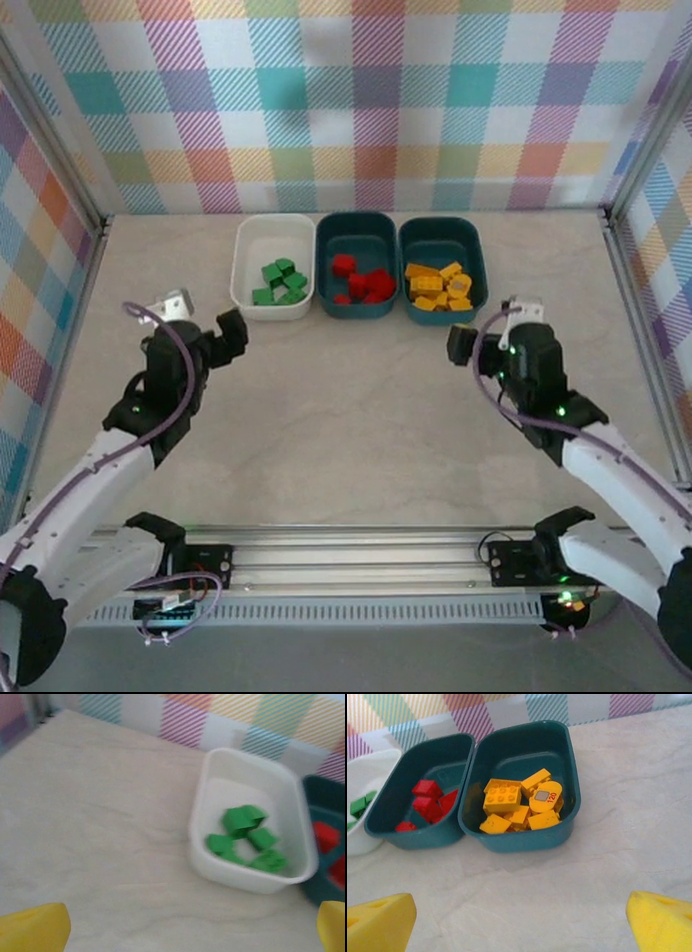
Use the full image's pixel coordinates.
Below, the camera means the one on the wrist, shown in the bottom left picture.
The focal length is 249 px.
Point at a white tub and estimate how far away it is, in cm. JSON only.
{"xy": [244, 882], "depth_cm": 30.2}
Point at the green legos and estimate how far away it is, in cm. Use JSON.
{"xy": [238, 821], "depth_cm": 36.8}
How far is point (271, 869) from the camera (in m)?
0.317
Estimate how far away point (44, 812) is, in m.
0.342
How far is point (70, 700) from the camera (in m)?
0.505
